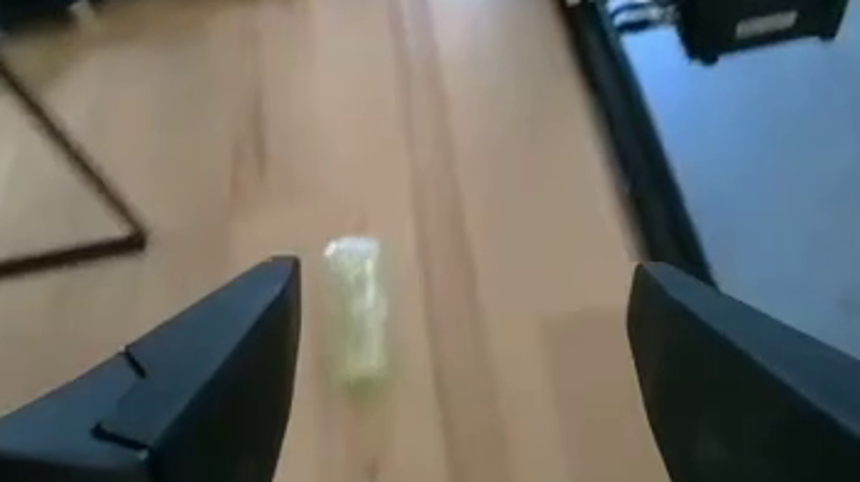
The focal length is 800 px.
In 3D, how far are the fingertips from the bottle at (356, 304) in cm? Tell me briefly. About 25.9 centimetres straight-line.
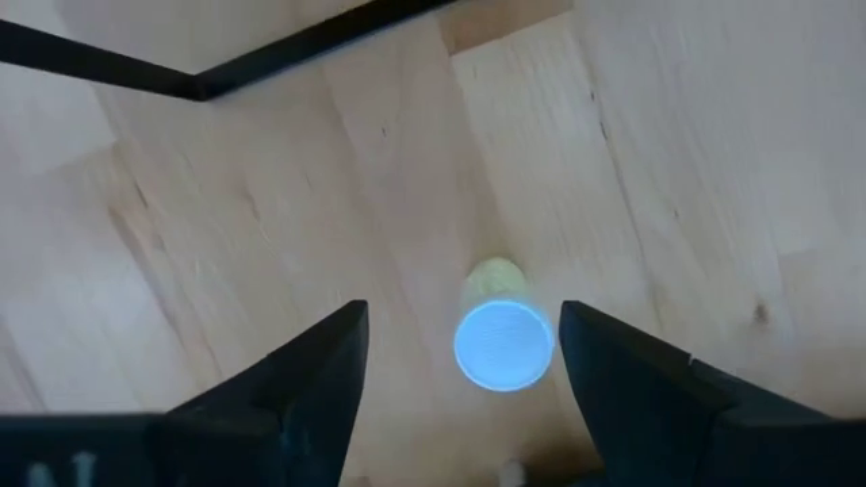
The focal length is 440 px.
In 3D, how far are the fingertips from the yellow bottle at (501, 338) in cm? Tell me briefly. About 1.4 centimetres straight-line.
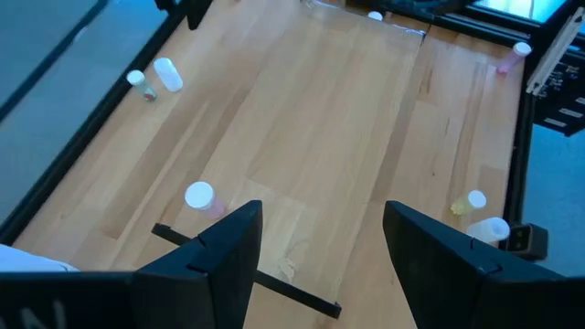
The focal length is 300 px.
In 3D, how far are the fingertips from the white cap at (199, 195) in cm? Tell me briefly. About 19.9 centimetres straight-line.
